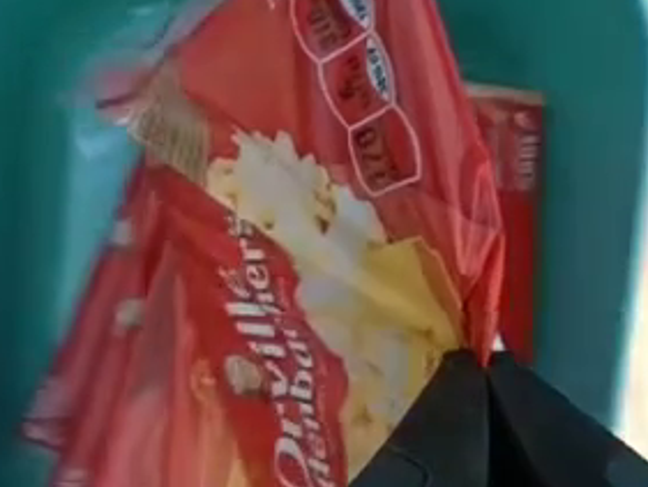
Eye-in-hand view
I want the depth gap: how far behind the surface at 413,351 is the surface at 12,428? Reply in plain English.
16.6 centimetres.
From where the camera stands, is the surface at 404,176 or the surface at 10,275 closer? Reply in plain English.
It looks like the surface at 404,176 is nearer.
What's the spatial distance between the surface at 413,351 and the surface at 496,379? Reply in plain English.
Estimated: 2.4 centimetres.
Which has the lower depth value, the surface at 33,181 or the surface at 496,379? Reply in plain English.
It's the surface at 496,379.
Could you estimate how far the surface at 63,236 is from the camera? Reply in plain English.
28.1 centimetres, roughly.
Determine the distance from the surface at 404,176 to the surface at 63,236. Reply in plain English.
I'd say 19.8 centimetres.
